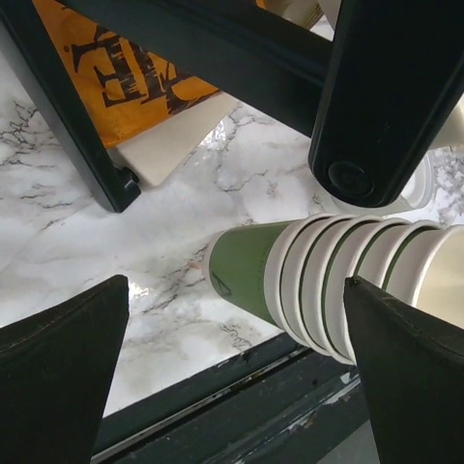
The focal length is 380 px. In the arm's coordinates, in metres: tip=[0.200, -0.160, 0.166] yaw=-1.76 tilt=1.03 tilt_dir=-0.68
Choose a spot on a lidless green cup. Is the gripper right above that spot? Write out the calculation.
Lidless green cup: pixel (237, 253)
Going straight down, the gripper lands at: (110, 260)
Error right in the picture ~ 0.073 m
Error up in the picture ~ 0.004 m
Picture right, in the arm's axes = (cos(yaw), sin(yaw)) = (cos(-1.76), sin(-1.76)) = (-0.188, -0.982)
Picture up, in the arm's axes = (-sin(yaw), cos(yaw)) = (0.982, -0.188)
Move = error right * picture right + error up * picture up = 0.073 * (-0.188, -0.982) + 0.004 * (0.982, -0.188) = (-0.010, -0.072) m
Goal = tip + move = (0.200, -0.160) + (-0.010, -0.072) = (0.190, -0.232) m
Distance to move = sqrt((-0.010)**2 + (-0.072)**2) = 0.073 m
Lined up (within 0.02 m)? 0.073 >= 0.02, so no
